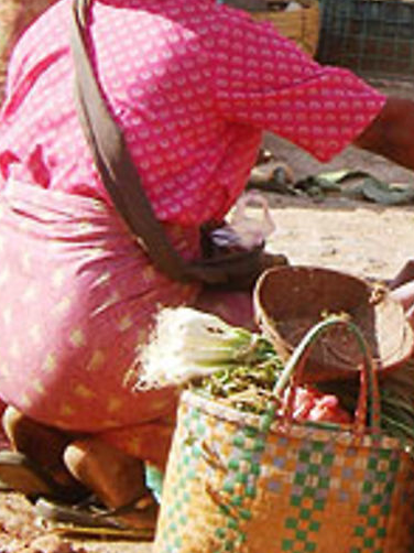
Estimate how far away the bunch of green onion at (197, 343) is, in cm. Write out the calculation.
Opposite edges: (138, 356), (275, 356)
Real size ~ 24.3 cm
Apparent size = 275 - 138 = 137 px
Focal length ~ 2240 px
Depth = focal length * real size / apparent size = 2240 * 24.3 / 137 = 397.3 cm
